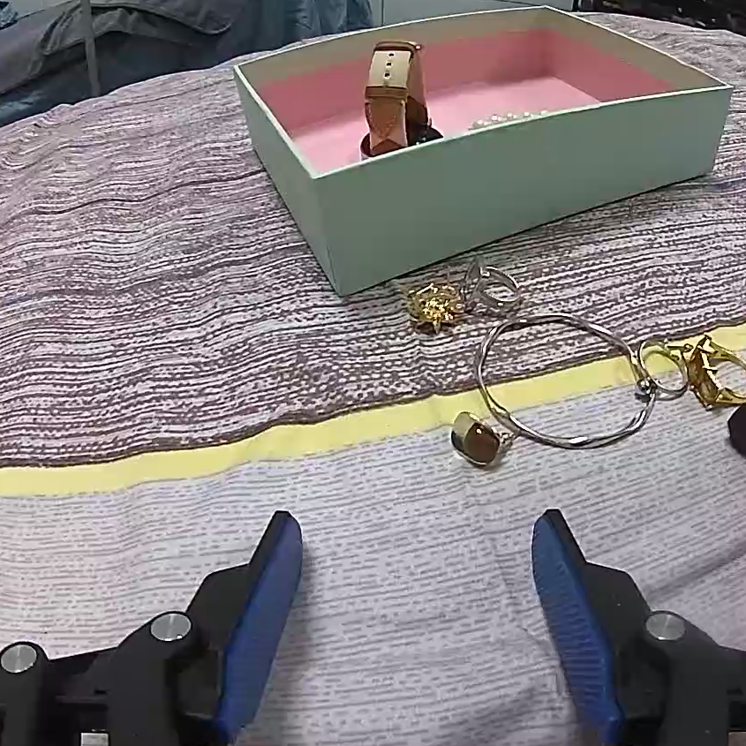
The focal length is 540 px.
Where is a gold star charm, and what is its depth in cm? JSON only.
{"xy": [433, 306], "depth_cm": 17.5}
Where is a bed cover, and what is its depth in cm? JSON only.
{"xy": [35, 387], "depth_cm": 15.7}
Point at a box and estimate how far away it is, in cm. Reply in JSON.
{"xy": [634, 119], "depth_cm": 18.3}
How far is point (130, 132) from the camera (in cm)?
29.6
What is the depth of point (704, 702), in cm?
5.1
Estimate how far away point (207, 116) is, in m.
0.302
